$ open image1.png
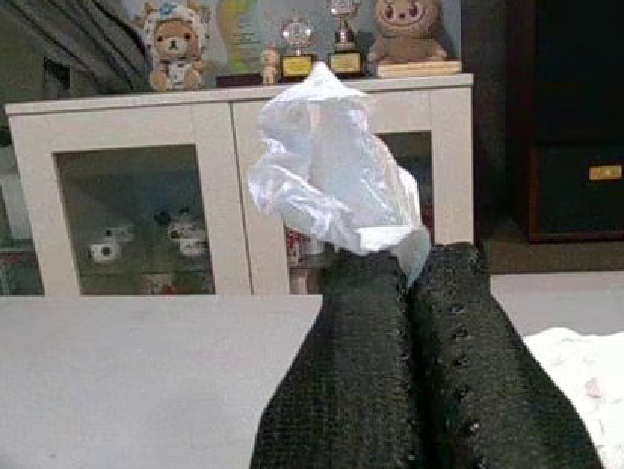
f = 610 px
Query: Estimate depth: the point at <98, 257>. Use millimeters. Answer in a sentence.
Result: The distance between the lens and the point at <98, 257> is 1086 mm.
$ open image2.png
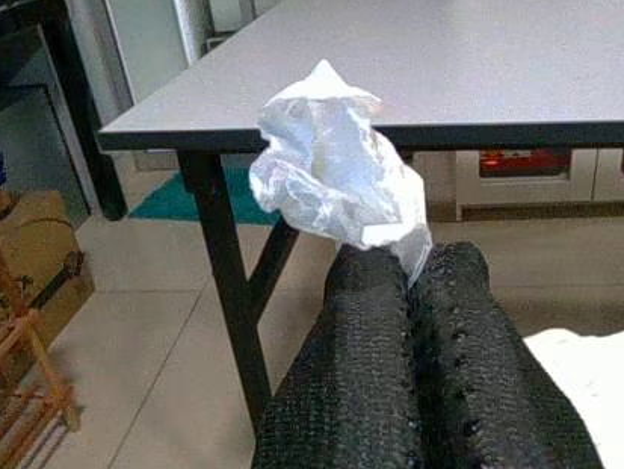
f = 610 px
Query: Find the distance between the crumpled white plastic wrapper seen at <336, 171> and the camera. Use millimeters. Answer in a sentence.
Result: The crumpled white plastic wrapper seen at <336, 171> sits 94 mm from the camera.
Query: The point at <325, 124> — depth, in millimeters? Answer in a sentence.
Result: The point at <325, 124> sits 93 mm from the camera.
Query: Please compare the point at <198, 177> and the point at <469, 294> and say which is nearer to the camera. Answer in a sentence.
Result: Of the two, the point at <198, 177> and the point at <469, 294>, the one nearest the camera is the point at <469, 294>.
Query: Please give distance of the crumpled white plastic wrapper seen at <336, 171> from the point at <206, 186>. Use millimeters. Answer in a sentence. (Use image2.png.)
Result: The point at <206, 186> lies at a distance from the crumpled white plastic wrapper seen at <336, 171> of about 529 mm.
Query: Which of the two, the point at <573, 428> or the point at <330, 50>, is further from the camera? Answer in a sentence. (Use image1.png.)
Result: Checking the point at <573, 428> against the point at <330, 50>, the farther from the camera turns out to be the point at <330, 50>.
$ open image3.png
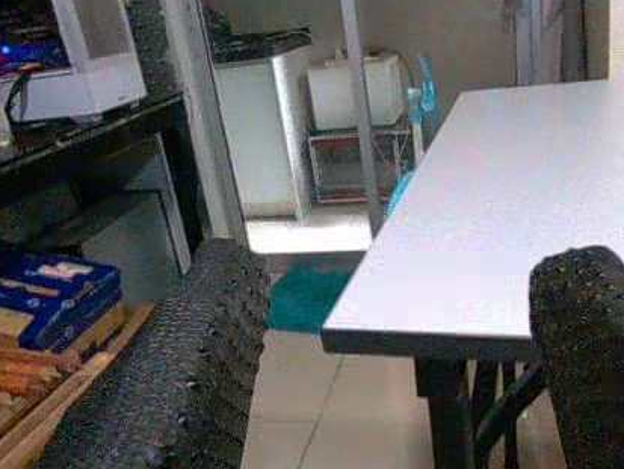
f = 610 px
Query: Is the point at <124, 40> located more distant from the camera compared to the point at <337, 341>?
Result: yes
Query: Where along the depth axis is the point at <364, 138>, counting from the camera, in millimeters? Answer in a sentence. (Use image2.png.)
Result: The point at <364, 138> lies at roughly 95 mm from the camera.
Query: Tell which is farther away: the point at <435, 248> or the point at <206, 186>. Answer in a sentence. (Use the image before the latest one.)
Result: Ranking the point at <435, 248> and the point at <206, 186> by depth, the farther comes out as the point at <206, 186>.
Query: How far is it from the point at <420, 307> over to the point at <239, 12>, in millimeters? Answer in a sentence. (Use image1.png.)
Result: The segment joining the point at <420, 307> and the point at <239, 12> has a length of 1150 mm.
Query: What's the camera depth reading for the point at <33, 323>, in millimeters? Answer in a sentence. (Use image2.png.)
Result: The distance between the lens and the point at <33, 323> is 1065 mm.
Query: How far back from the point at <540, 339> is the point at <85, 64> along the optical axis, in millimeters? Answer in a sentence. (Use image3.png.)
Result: The difference in camera distance, the point at <85, 64> minus the point at <540, 339>, is 1114 mm.
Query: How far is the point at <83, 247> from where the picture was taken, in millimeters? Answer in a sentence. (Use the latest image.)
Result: The camera sees the point at <83, 247> at a depth of 1384 mm.
